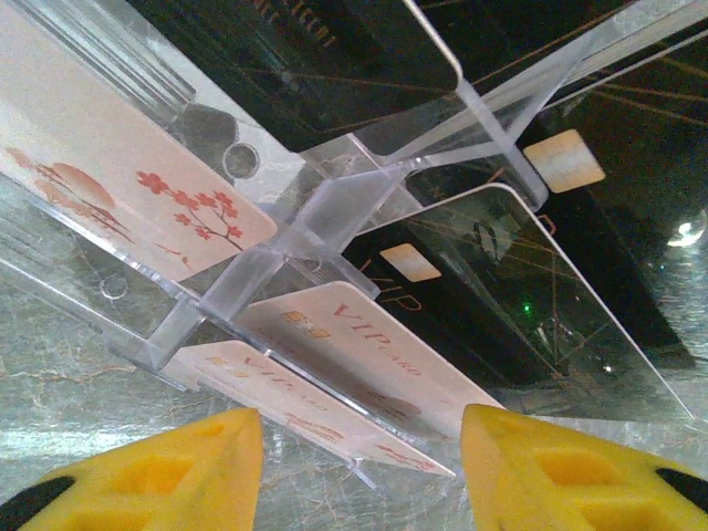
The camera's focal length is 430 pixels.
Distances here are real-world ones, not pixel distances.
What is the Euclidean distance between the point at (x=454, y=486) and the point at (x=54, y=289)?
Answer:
about 18.6 cm
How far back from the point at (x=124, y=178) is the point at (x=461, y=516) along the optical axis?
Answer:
about 13.6 cm
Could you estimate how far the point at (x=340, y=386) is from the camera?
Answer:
about 11.5 cm
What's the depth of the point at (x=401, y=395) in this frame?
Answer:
about 10.7 cm
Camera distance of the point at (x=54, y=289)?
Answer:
about 12.3 cm
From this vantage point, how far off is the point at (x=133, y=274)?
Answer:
about 13.0 cm
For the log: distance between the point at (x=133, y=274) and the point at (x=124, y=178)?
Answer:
about 6.2 cm
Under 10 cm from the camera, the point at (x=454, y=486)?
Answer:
no
